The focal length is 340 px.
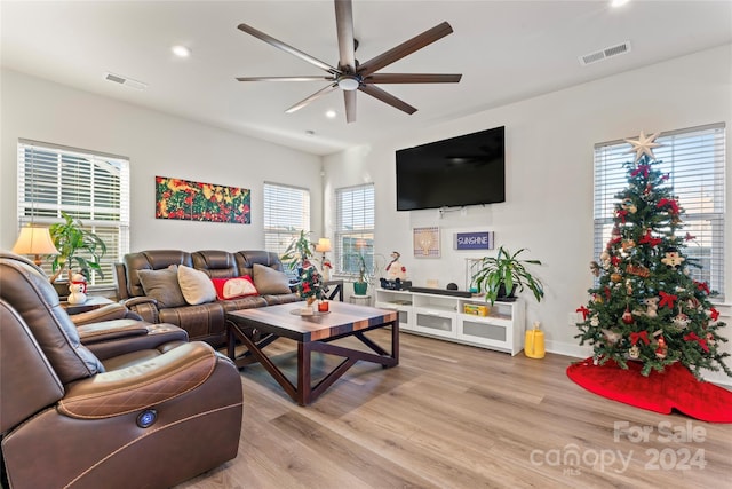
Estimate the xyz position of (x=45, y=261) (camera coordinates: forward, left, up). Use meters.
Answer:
(3.41, 3.24, -0.17)

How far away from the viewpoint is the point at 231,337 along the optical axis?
3074 millimetres

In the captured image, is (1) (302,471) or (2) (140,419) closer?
(2) (140,419)

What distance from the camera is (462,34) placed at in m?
2.58

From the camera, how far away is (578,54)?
2.85m

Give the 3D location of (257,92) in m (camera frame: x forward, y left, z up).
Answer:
(3.53, 1.13, 1.59)

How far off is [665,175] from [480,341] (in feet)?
7.25

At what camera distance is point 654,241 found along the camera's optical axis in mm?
2650

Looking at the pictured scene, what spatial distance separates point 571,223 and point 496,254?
0.84 meters

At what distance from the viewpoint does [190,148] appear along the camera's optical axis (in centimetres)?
442

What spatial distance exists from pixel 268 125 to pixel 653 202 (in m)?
4.25

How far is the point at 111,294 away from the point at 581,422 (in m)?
4.52

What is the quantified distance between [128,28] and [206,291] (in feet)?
7.92

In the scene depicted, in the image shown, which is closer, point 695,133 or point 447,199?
point 695,133

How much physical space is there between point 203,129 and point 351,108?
2668 millimetres

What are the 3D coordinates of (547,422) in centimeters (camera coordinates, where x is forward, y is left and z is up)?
(215, -116, -113)

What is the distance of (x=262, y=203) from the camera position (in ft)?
17.2

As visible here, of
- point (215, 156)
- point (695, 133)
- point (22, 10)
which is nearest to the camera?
point (22, 10)

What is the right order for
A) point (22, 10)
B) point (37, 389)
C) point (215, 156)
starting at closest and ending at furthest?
1. point (37, 389)
2. point (22, 10)
3. point (215, 156)

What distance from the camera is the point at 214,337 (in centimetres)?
355

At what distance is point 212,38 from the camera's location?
262 centimetres

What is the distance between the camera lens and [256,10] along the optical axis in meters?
2.32

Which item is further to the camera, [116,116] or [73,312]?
[116,116]
